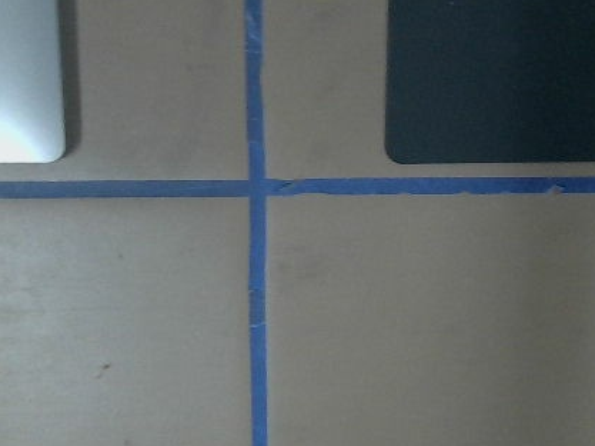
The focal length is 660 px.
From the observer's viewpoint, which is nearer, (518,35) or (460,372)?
(518,35)

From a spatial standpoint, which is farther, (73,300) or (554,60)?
(73,300)

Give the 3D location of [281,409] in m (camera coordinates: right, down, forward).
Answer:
(-0.010, 0.118, 0.415)

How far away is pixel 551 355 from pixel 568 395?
3.0cm

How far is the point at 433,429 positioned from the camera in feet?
1.373

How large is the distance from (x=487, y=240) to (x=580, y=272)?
62 millimetres

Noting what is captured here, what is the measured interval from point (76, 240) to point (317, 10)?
19.2 cm

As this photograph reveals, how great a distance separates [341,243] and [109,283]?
0.141m

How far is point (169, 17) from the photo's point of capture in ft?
1.224

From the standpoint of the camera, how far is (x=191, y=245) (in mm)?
396

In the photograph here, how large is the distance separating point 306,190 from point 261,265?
0.171ft

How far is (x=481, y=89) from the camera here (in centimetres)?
37.8

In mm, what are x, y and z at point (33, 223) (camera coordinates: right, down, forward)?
(-154, 1, 394)

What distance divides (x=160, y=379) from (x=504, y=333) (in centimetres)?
21.5

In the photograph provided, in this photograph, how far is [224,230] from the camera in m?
0.395

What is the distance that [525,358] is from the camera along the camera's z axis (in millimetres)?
410

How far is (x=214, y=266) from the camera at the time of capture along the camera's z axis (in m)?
0.399

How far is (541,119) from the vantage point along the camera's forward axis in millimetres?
381

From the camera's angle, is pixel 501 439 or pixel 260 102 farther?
pixel 501 439

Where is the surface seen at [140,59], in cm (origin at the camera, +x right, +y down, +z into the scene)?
(-8.7, -9.1, 37.7)

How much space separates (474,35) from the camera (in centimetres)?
37.2
